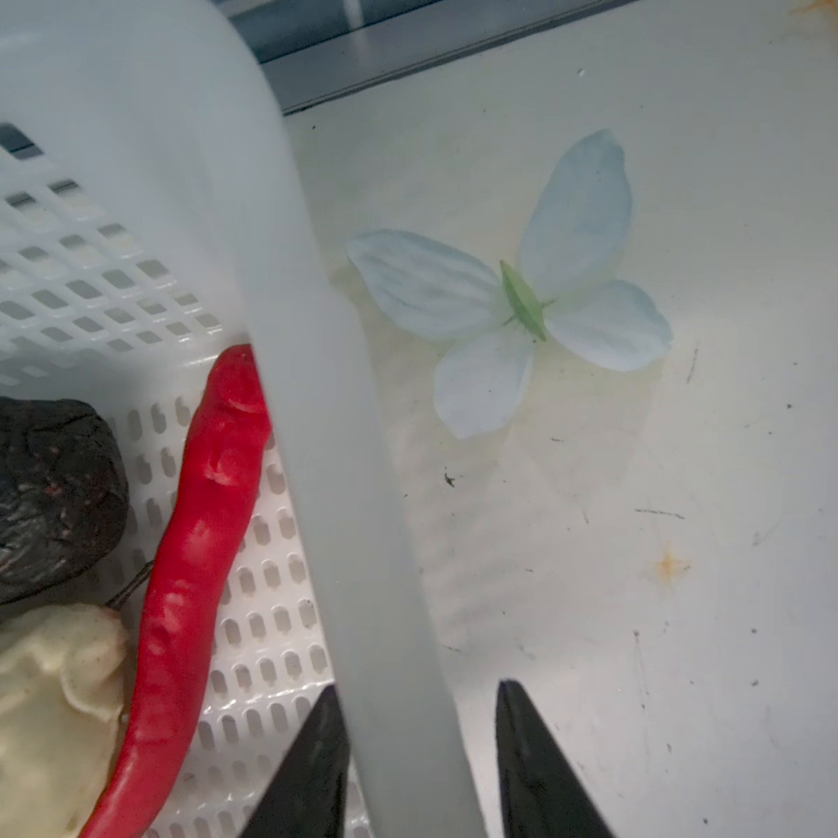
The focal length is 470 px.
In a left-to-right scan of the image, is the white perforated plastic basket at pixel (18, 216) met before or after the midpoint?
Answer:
Before
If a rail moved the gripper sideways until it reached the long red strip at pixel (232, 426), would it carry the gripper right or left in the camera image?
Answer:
Left
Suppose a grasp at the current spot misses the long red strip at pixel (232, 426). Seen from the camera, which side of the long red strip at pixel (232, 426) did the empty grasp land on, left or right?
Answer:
Right
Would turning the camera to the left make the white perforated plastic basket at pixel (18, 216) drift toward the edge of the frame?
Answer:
No
